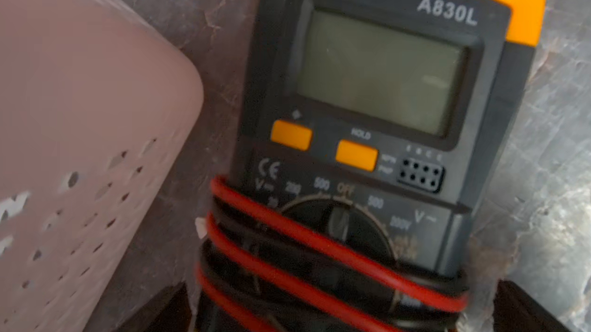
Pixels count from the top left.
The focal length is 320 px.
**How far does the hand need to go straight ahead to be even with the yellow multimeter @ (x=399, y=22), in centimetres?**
1.6

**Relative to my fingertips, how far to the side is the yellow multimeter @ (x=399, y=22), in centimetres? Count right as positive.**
+1.5

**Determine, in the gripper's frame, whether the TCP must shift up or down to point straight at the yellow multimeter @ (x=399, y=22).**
up

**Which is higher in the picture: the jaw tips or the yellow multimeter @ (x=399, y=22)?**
the yellow multimeter @ (x=399, y=22)

